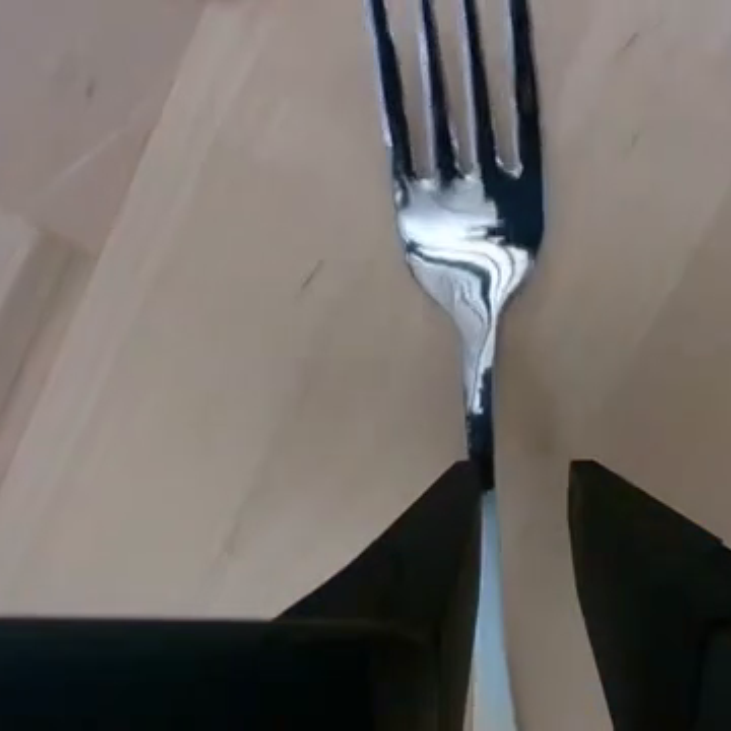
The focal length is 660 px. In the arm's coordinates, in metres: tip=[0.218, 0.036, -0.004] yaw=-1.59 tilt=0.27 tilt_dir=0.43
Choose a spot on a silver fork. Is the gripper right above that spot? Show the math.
Silver fork: pixel (470, 212)
Spot straight below the gripper: (523, 465)
Offset right in the picture ≈ -0.010 m
Offset up in the picture ≈ 0.046 m
Picture right, in the arm's axes = (cos(yaw), sin(yaw)) = (cos(-1.59), sin(-1.59)) = (-0.019, -1.000)
Picture up, in the arm's axes = (-sin(yaw), cos(yaw)) = (1.000, -0.019)
Move = offset right · picture right + offset up · picture up = -0.010 · (-0.019, -1.000) + 0.046 · (1.000, -0.019) = (0.046, 0.009) m
Target = tip + move = (0.218, 0.036) + (0.046, 0.009) = (0.264, 0.045) m
Length of the move = √(0.046² + 0.009²) = 0.047 m
Lined up (within 0.02 m)? 0.047 ≥ 0.02, so no
